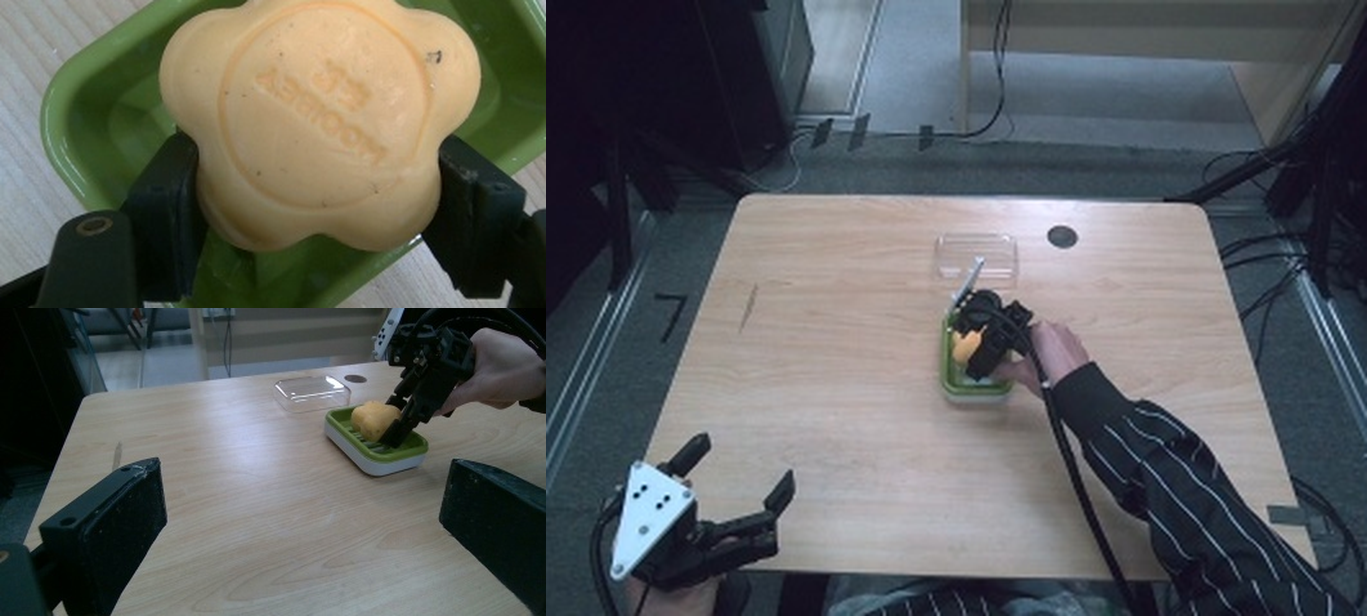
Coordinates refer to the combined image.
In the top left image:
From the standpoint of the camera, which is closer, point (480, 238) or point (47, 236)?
point (480, 238)

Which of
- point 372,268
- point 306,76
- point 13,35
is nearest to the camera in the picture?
point 306,76

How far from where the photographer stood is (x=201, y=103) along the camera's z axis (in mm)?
71

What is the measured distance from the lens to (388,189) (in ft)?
0.229

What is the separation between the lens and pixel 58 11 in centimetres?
12.3

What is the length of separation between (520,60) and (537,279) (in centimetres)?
6.3

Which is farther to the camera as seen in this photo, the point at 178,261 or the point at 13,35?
the point at 13,35

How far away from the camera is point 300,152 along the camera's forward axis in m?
0.068

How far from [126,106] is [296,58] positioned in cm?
6.7

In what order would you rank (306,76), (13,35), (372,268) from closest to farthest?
(306,76) < (372,268) < (13,35)

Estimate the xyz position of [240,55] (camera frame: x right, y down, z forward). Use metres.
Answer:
(-0.006, -0.017, 0.067)

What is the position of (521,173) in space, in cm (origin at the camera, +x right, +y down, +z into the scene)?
(9.4, 0.7, 14.1)

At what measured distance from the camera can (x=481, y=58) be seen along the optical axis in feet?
0.363

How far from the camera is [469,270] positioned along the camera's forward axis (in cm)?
7.2

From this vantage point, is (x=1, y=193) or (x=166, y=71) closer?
(x=166, y=71)

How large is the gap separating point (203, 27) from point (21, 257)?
10.5cm

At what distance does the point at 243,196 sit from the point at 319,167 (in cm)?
1.5

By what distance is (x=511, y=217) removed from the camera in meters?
0.068

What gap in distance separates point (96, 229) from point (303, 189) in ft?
0.121

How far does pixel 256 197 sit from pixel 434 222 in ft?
0.135

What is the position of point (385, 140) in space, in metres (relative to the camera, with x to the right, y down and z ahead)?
(0.020, -0.003, 0.068)

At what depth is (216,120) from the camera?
0.231 ft

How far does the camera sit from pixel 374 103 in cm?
6.7
